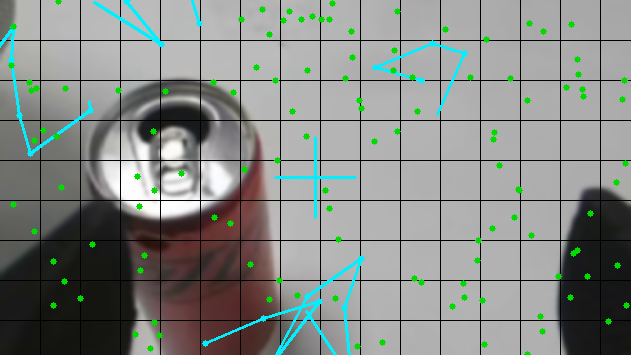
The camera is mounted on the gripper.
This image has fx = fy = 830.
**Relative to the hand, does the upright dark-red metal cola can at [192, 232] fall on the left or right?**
I'd say left.

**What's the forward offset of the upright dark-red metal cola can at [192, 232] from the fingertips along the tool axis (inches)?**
Estimated 4.5 inches.

